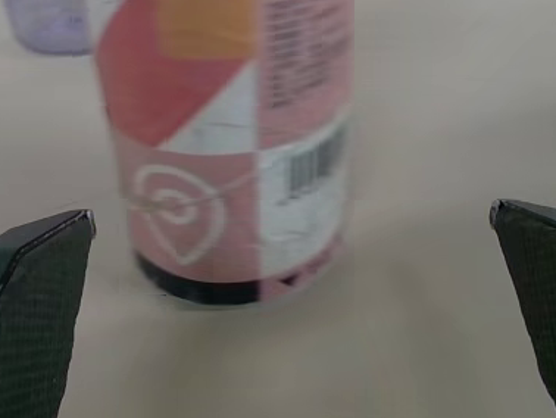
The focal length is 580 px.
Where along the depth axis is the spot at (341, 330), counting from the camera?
0.156 m

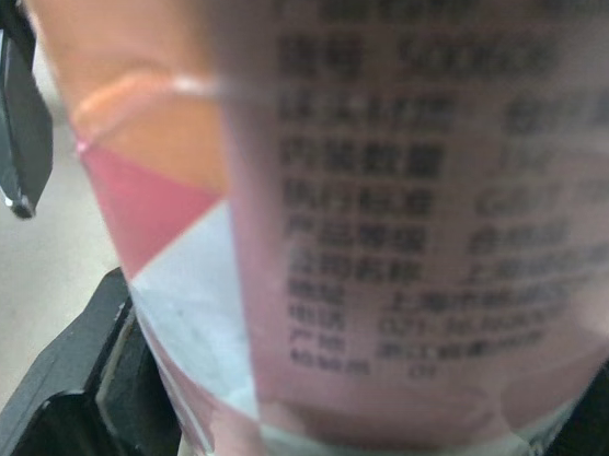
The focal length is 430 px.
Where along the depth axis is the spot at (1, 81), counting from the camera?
0.111 m

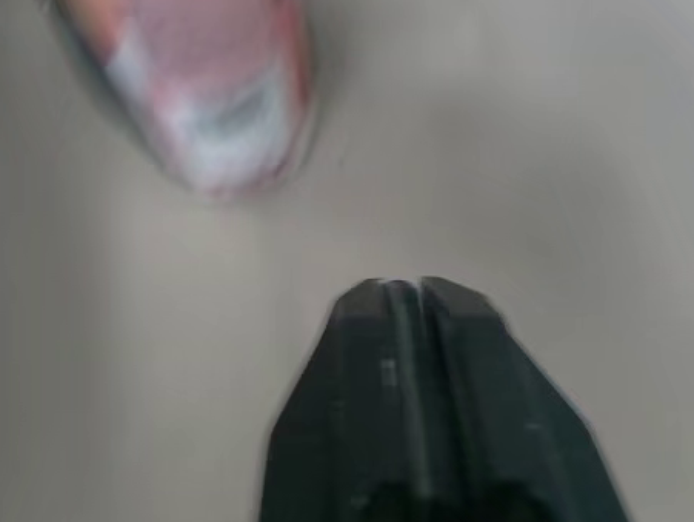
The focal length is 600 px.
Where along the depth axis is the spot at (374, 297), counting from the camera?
0.081 m

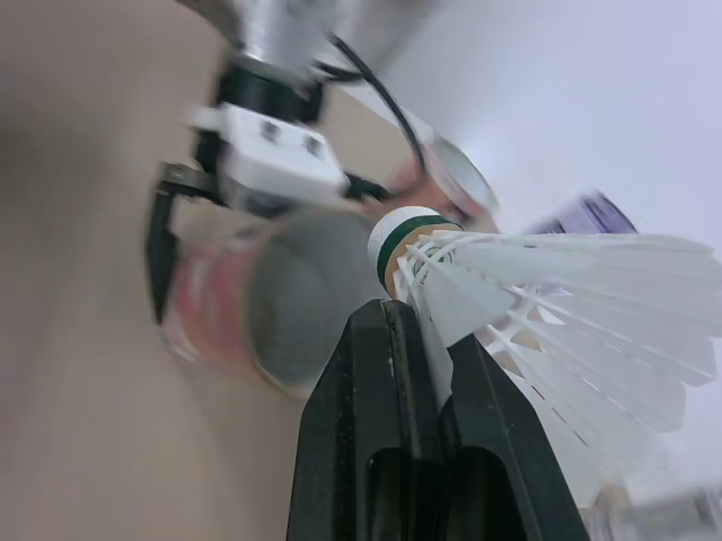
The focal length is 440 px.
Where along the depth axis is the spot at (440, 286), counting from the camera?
0.082 m

